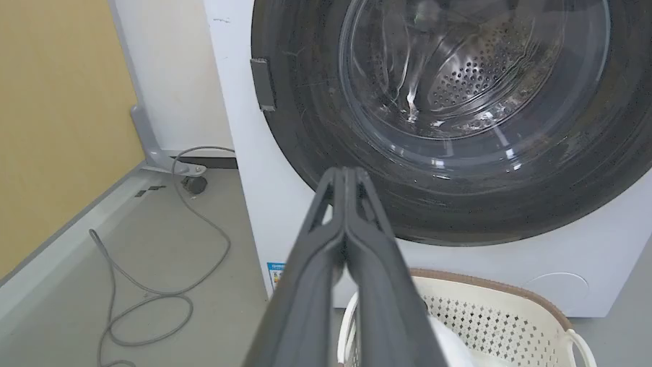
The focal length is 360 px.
Input: How far is point column 460, row 134 from me, looking through this camera in millimeters? Reply in plain English.
Output: In this image, the depth of point column 460, row 134 is roughly 478 mm.
Input: Depth-wise, which is further back, point column 152, row 219 or point column 570, row 136? Reply in plain English.
Output: Seen from the camera, of point column 152, row 219 and point column 570, row 136 the further one is point column 152, row 219.
Input: Quick one: depth of point column 40, row 324 in millimeters? Reply in plain English.
Output: The distance from the camera to point column 40, row 324 is 757 mm.
Input: Checking: how far is point column 644, row 151 from my camera right now in millimeters? Reply in plain English.
Output: Point column 644, row 151 appears at a camera distance of 364 mm.
Input: Can you estimate how far point column 570, row 136 is from point column 174, row 97 in millimeters? Reply in plain English.
Output: From point column 174, row 97 to point column 570, row 136 it is 1028 mm.
